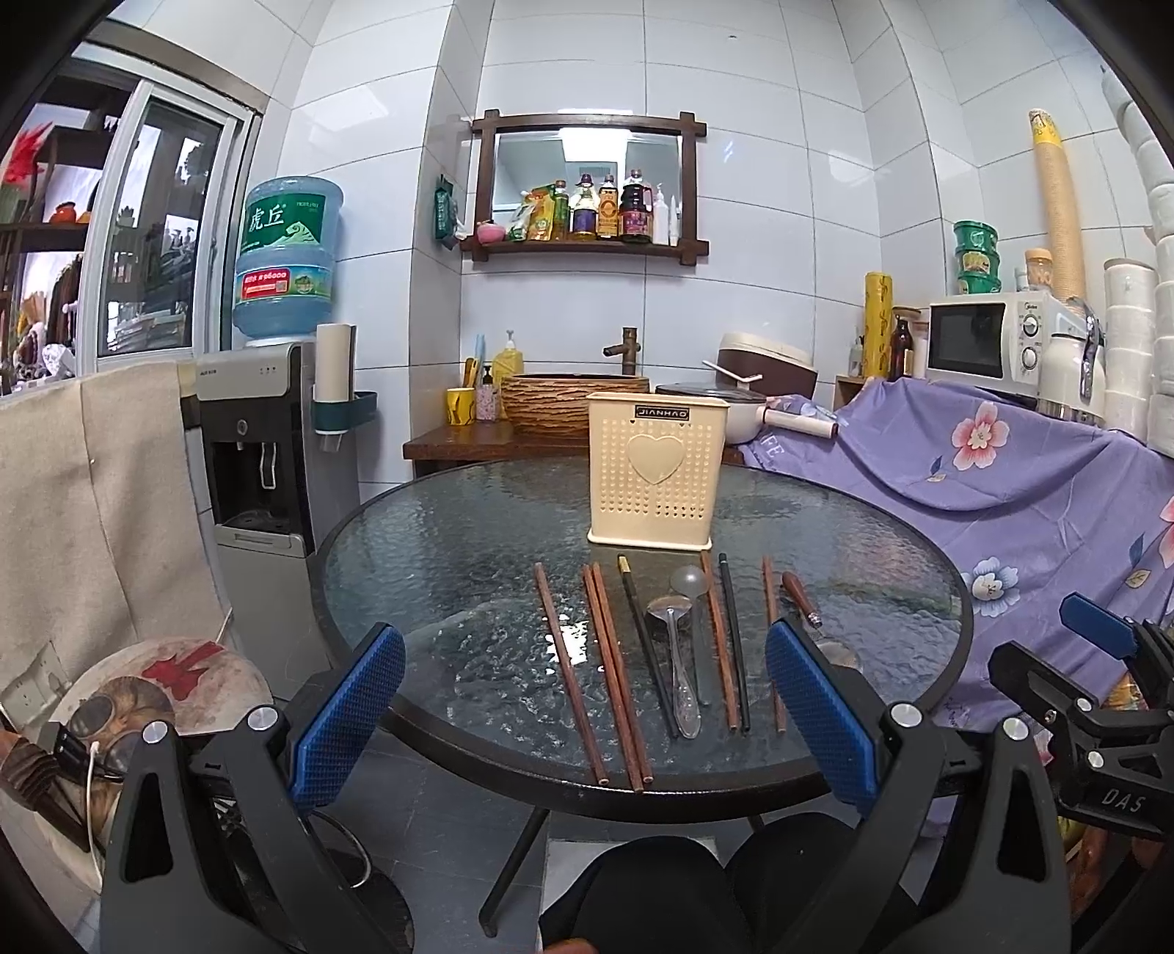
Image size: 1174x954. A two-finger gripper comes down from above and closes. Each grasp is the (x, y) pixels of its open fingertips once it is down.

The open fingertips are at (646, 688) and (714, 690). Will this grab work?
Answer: No

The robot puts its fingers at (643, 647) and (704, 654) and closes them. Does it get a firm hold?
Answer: Yes

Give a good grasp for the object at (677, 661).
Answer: [[653, 645], [693, 648]]

